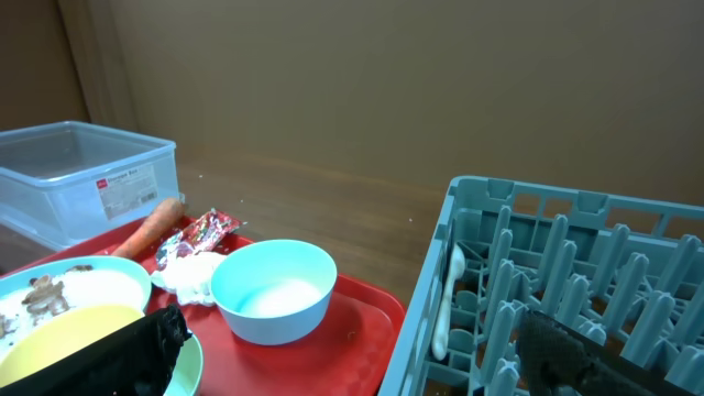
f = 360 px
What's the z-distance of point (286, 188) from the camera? Roughly 25.6 in from the viewpoint.
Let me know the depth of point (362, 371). About 11.9 in from the camera.
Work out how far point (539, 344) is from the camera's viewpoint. 3.4 in.
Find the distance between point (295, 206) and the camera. Its depth is about 23.0 in.
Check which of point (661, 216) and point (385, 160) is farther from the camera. Point (385, 160) is the farther one.
